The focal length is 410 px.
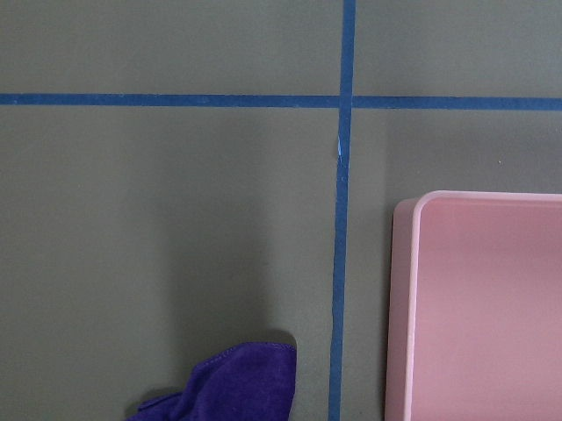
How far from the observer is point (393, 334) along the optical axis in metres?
0.312

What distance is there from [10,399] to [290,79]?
1.275 ft

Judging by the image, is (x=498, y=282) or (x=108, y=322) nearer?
(x=498, y=282)

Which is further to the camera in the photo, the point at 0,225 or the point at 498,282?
the point at 0,225

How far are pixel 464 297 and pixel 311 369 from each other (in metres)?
0.144

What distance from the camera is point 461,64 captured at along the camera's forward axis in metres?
0.331

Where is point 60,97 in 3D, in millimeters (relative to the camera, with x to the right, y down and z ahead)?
(-195, -98, 356)

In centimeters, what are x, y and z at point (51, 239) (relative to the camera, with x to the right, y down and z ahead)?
(-20.7, 2.8, 36.4)

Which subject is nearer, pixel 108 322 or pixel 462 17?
pixel 462 17

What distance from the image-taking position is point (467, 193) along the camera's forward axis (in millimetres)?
237

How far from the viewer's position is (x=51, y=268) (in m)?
0.366

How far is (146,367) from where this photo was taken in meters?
0.365

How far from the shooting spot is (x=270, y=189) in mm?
348

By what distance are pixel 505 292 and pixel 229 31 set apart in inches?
12.51

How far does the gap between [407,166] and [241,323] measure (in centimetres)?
19.6

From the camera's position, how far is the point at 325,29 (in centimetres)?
33.7

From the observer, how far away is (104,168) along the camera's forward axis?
0.357 m

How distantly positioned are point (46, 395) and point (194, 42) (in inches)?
13.63

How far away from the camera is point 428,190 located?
0.339 metres

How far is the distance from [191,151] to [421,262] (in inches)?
8.52

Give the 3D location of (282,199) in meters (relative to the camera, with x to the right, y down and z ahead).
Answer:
(0.000, -0.008, 0.348)
